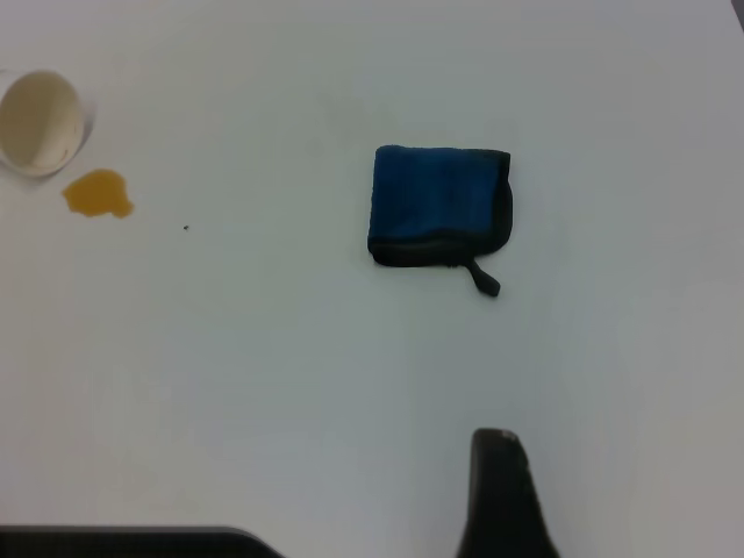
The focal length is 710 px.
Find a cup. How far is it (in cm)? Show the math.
Location: (44, 122)
Edge pixels: (45, 70), (45, 176)
Size in the image = 176 - 70 = 106 px
Real size: about 9.3 cm
Distance from the camera = focal length * real size / size in the image = 710 * 9.3 / 106 = 62.3 cm
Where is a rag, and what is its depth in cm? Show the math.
Location: (436, 200)
Edge pixels: (371, 213), (512, 225)
Size in the image = sqrt((512 - 371)^2 + (225 - 213)^2) = 142 px
Real size: about 11.3 cm
Distance from the camera = focal length * real size / size in the image = 710 * 11.3 / 142 = 56.5 cm
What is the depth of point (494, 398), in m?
0.502
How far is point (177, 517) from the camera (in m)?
0.469
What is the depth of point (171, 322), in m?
0.546
